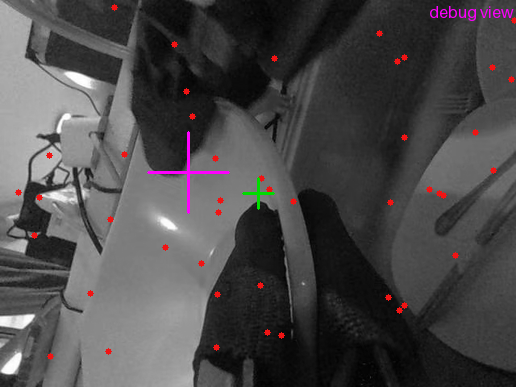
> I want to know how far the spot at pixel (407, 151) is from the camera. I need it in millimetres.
421 millimetres.
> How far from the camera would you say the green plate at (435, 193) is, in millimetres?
358 millimetres.
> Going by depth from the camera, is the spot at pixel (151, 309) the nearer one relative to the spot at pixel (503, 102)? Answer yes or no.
Yes.
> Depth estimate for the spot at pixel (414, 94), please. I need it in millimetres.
428 millimetres.
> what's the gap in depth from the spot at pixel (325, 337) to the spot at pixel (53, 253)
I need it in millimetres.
448 millimetres.
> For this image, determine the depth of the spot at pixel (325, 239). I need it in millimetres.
74 millimetres.
